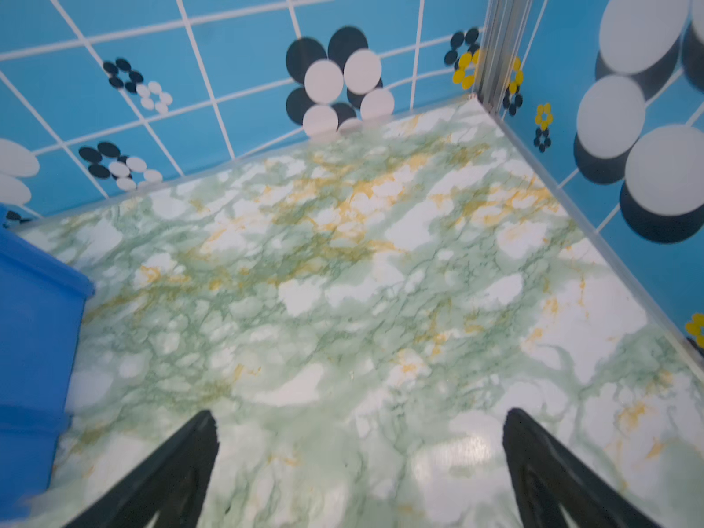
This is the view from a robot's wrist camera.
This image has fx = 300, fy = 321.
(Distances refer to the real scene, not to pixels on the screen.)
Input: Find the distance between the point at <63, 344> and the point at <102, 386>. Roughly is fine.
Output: 0.06 meters
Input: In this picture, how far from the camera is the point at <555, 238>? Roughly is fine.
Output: 0.33 meters
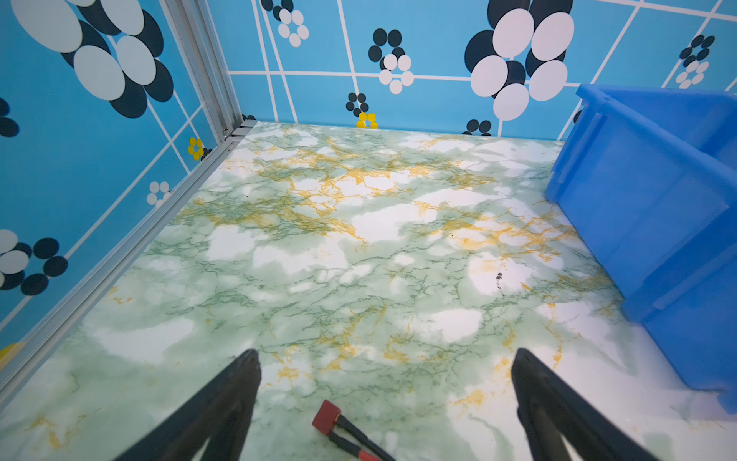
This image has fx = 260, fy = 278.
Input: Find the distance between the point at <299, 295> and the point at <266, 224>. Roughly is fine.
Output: 0.09 meters
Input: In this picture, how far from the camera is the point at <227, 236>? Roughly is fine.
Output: 0.25 meters
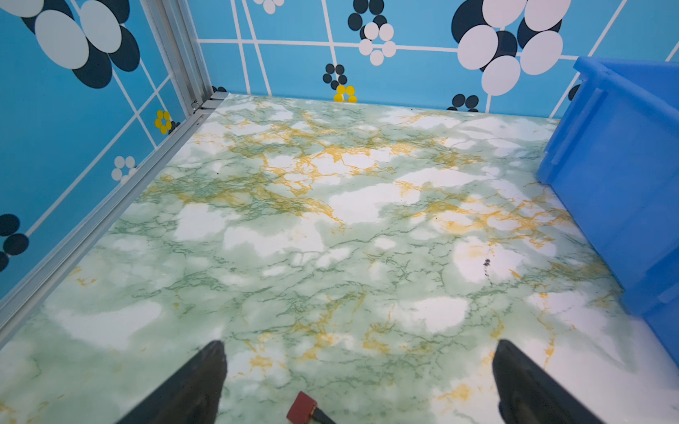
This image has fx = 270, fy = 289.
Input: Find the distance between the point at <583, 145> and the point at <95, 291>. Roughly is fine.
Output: 0.42 meters
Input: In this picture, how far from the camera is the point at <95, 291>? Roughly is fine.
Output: 0.21 meters
